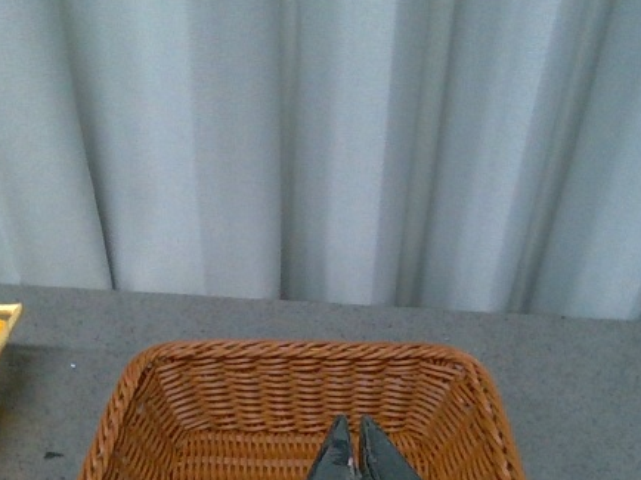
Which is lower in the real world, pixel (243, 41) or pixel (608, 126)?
Pixel (608, 126)
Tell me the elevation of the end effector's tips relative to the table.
24.6cm
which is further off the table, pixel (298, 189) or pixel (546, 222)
Pixel (298, 189)
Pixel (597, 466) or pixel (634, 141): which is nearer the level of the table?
Pixel (597, 466)
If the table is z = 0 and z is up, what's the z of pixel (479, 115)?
18.4cm
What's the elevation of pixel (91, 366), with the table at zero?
0.0cm
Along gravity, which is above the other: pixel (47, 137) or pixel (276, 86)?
Pixel (276, 86)
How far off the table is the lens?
31.9cm
